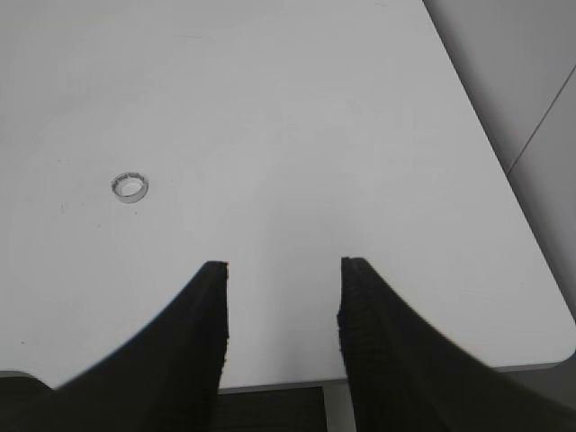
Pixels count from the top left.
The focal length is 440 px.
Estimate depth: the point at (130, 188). 42.6 centimeters
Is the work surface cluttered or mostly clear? Mostly clear.
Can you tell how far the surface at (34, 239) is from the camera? 39.0 centimeters
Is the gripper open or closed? It is open.
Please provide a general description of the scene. The photograph shows a plain white surface with a small, pale, ring-shaped object on its left side. Two black gripper fingers extend into view from the bottom edge, and a grey panel or wall is visible at the right.
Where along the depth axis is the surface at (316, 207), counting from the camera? 41.7 centimeters
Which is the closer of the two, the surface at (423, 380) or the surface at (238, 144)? the surface at (423, 380)
